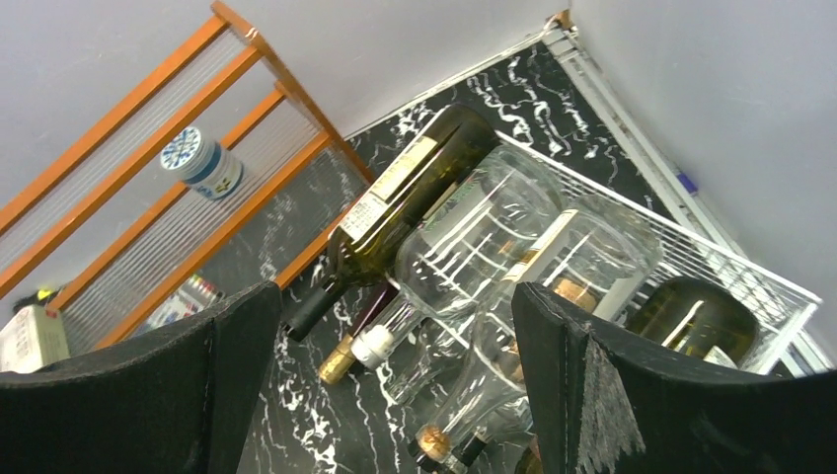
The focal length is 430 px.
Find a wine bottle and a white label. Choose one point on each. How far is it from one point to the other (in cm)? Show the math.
Wine bottle: at (457, 138), depth ≈ 42.1 cm
White label: at (367, 211), depth ≈ 41.3 cm
Gap across the image ≈ 11.3 cm
Depth gap = 42.1 - 41.3 = 0.8 cm
Straight-line distance = √(gap across the image² + depth gap²) = √(11.3² + 0.8²) = 11.3 cm
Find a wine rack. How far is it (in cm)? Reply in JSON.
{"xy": [286, 142], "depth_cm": 54.7}
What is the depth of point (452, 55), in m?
0.69
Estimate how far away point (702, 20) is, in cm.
38.4
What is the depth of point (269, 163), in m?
0.54
